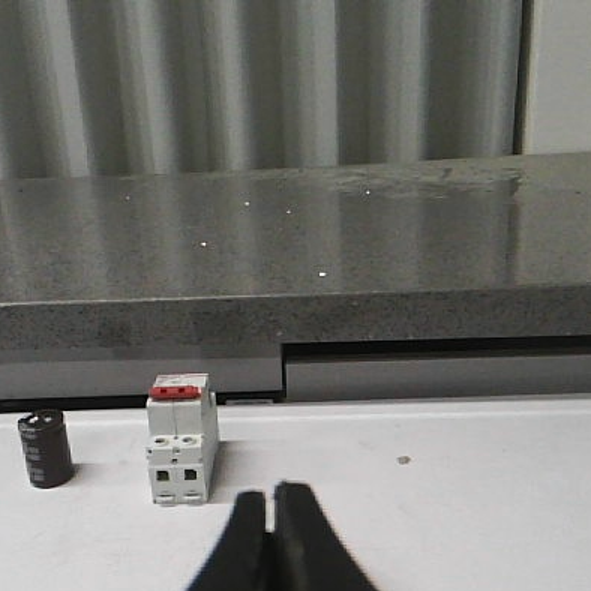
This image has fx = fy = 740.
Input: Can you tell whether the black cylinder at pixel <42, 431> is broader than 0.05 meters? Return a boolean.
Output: False
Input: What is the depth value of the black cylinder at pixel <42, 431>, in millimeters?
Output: 483 millimeters
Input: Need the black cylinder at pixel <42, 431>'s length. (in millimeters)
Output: 52 millimeters
